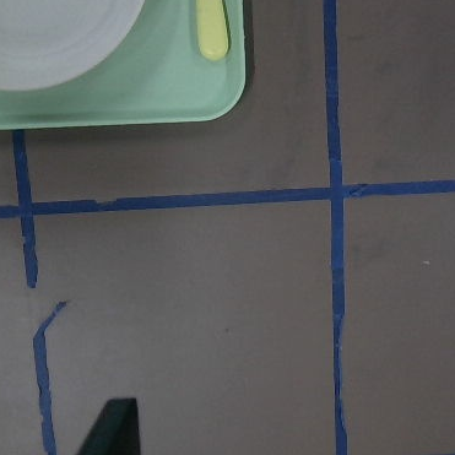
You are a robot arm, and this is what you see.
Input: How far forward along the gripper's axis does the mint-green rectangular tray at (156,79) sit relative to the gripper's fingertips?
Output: Around 0.284 m to go.
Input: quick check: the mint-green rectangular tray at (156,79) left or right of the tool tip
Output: Hmm, left.
